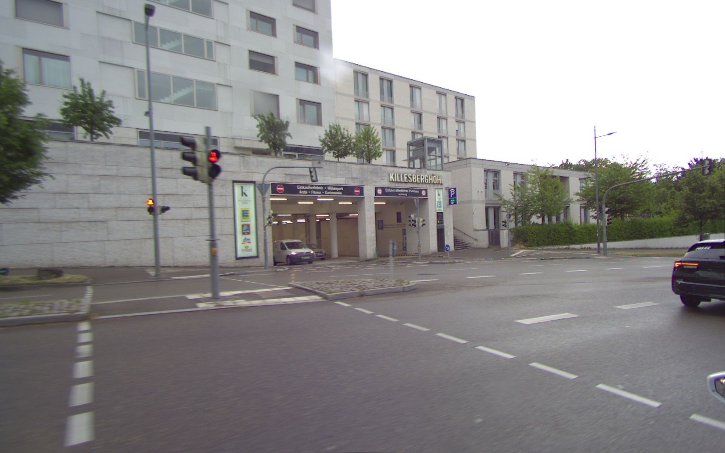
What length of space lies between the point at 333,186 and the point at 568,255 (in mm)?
17844

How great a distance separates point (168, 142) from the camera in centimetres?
2486

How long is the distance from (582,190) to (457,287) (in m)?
39.2

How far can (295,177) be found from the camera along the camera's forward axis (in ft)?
82.2

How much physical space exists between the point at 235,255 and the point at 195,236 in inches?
99.2

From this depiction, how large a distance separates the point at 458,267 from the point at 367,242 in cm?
1137

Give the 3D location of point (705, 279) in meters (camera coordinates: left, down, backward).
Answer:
(-5.74, 0.82, -6.27)

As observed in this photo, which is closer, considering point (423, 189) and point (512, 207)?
point (423, 189)

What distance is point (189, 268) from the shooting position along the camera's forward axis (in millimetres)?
18136

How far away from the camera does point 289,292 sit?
8396mm

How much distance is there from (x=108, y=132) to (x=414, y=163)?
75.8ft

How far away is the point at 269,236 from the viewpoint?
23.9m

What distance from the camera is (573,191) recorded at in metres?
43.7

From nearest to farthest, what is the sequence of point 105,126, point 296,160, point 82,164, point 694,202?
point 82,164, point 105,126, point 296,160, point 694,202

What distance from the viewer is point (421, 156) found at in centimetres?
3337

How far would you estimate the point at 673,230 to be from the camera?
4209cm

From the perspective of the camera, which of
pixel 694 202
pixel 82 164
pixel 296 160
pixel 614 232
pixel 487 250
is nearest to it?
pixel 82 164

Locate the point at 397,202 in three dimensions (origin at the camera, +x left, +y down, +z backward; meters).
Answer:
(-3.27, -2.60, -38.20)

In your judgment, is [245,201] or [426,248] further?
[426,248]

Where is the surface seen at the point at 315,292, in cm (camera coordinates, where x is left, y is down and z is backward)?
(108, 133, -808)

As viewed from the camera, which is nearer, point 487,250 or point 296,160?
point 296,160

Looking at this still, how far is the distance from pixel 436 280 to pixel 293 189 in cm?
1540

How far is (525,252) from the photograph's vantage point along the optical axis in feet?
98.1
